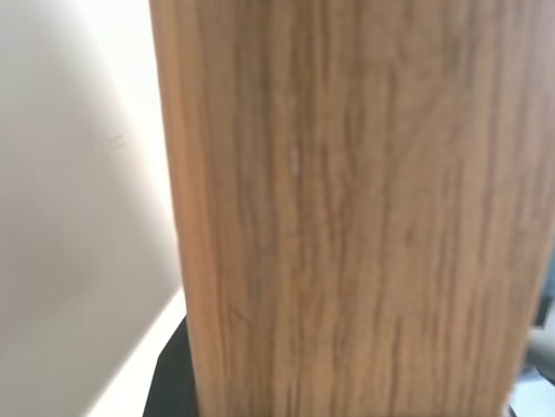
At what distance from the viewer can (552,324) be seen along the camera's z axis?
330 mm

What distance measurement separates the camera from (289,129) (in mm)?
47

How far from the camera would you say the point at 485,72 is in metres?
0.044

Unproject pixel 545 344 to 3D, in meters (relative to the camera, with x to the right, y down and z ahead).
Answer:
(0.208, 0.106, 0.329)

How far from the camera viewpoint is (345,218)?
0.050 meters

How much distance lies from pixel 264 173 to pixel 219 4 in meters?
0.018

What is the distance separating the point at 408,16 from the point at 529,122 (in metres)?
0.017

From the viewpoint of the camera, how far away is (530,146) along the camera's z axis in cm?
4.7

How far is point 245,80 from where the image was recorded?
4.5cm

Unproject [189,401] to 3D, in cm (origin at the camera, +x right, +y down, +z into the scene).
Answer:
(-1.3, 3.0, 6.4)

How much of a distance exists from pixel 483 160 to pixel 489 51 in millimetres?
11

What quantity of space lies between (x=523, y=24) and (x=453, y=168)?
0.015 meters

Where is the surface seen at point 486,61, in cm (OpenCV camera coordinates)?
(2.1, -1.5, 4.4)

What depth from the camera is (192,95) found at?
1.84 inches

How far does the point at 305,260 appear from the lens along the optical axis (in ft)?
0.168

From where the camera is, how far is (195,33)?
0.044 meters
